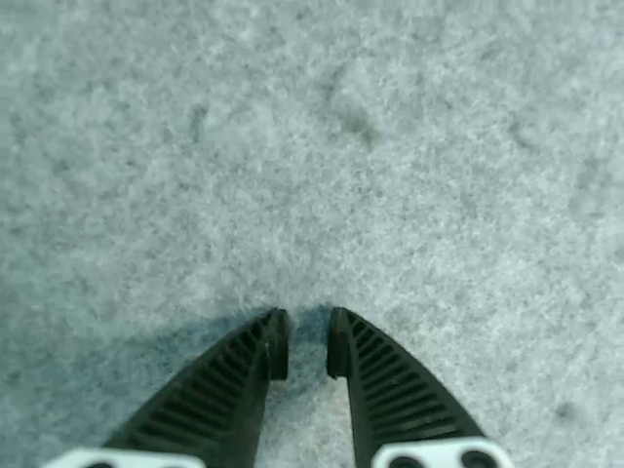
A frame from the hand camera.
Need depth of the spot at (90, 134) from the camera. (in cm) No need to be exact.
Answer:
approximately 11 centimetres
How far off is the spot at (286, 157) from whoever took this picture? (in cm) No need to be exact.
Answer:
approximately 12 centimetres
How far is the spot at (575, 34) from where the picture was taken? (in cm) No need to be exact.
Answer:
approximately 14 centimetres
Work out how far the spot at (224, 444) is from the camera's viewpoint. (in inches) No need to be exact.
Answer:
approximately 3 inches
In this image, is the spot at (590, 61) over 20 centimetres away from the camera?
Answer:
no
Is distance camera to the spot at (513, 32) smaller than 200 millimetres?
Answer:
yes
